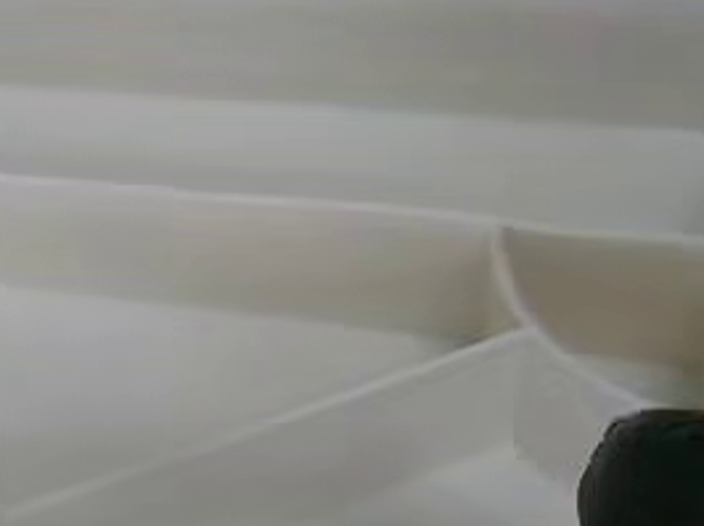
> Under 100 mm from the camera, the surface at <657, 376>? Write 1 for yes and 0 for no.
0
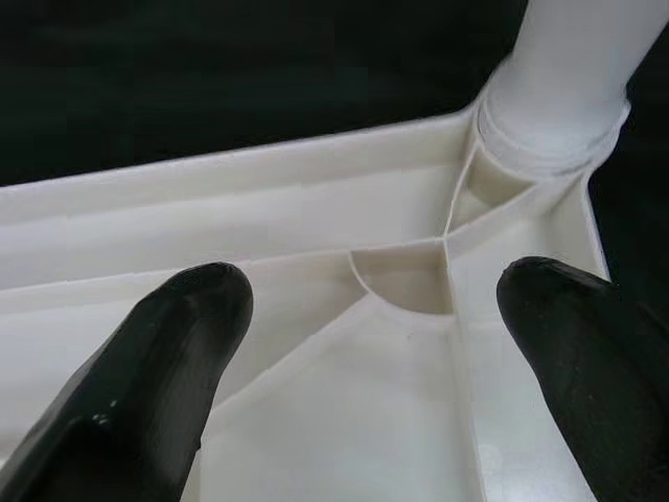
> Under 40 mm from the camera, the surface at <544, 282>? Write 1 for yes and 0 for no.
0
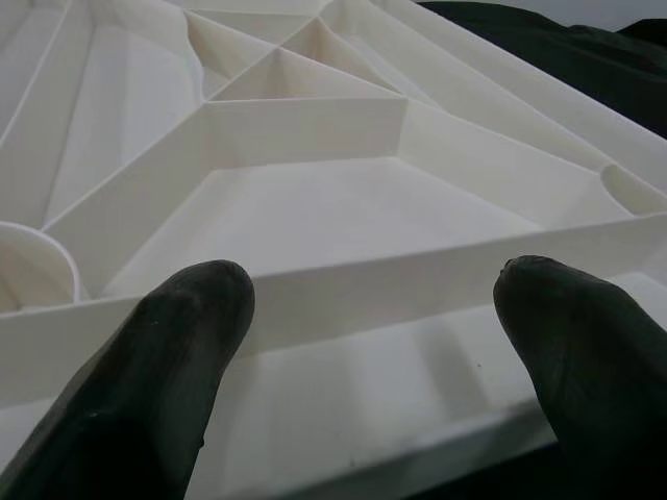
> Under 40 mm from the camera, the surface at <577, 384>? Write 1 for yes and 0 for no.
0
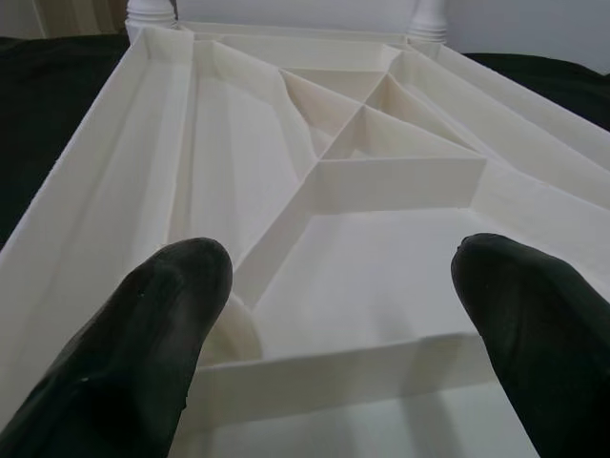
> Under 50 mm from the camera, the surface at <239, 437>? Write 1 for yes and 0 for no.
0
